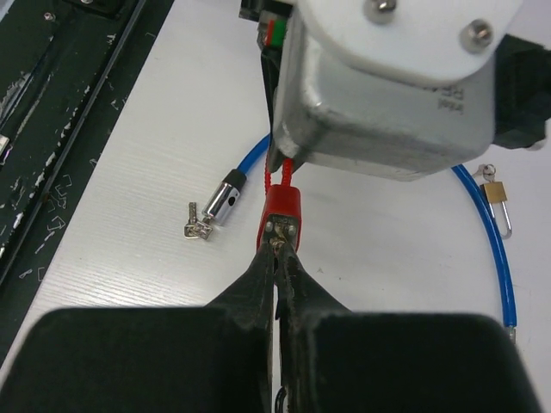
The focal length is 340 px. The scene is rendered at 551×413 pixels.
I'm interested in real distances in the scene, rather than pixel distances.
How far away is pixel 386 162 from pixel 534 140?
0.033 metres

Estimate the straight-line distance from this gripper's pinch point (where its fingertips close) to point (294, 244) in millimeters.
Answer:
9

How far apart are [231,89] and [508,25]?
38.4 centimetres

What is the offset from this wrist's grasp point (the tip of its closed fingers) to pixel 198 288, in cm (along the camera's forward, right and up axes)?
(19.5, -8.1, -6.2)

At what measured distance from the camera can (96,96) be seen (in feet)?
1.289

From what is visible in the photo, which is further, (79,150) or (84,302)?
(79,150)

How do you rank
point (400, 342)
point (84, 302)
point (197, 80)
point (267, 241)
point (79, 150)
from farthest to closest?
point (197, 80), point (79, 150), point (84, 302), point (267, 241), point (400, 342)

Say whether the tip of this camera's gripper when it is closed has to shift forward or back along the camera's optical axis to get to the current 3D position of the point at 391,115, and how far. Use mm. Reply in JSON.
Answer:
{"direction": "back", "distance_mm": 88}

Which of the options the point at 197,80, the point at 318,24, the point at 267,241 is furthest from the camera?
the point at 197,80

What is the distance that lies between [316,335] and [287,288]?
61 mm

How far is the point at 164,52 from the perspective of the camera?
1.363 ft

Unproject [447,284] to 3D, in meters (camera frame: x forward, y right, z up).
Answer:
(0.391, 0.197, -0.086)

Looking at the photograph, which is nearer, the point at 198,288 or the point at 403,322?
the point at 403,322

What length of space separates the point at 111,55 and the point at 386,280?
425 millimetres

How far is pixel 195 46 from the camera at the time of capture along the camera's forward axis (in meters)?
0.425

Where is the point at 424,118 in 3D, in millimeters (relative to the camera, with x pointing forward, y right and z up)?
(63, 27, 17)

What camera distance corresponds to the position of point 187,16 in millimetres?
436

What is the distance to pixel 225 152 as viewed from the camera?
0.391 metres

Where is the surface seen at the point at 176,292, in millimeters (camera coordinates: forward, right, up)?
(340, -104, -83)

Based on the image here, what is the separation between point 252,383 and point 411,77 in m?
0.062

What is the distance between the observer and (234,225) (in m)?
0.369

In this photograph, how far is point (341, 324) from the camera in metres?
0.033

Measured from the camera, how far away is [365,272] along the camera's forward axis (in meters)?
0.379

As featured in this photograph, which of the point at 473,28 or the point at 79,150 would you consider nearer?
the point at 473,28

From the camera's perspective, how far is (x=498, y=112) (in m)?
0.069

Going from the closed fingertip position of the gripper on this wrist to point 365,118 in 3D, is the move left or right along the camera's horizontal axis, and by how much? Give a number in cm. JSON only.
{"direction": "right", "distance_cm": 1.6}

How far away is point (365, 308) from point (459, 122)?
0.333 m
